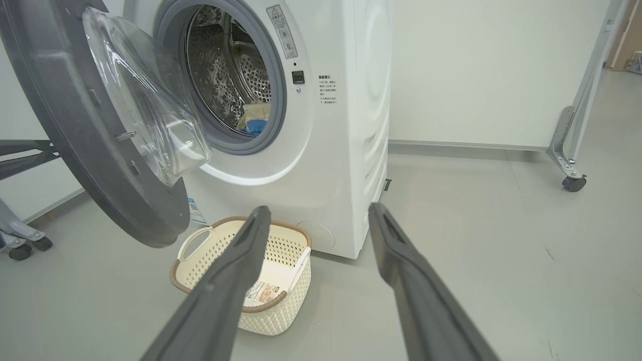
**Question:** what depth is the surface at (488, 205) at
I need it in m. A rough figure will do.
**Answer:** 0.77

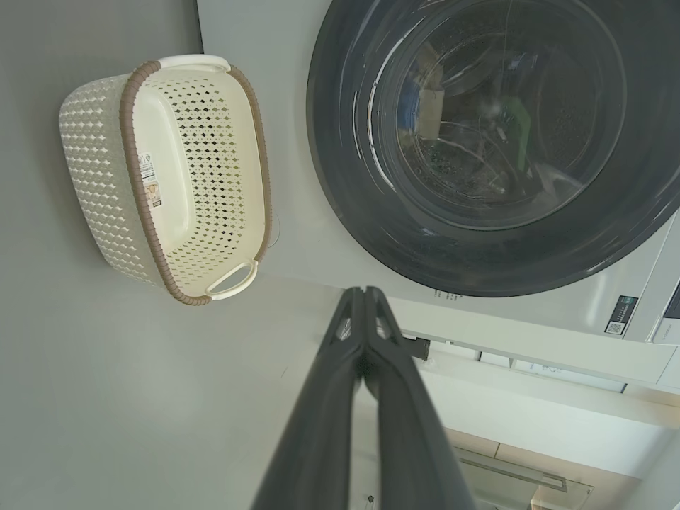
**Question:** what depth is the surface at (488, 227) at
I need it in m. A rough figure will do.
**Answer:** 0.48

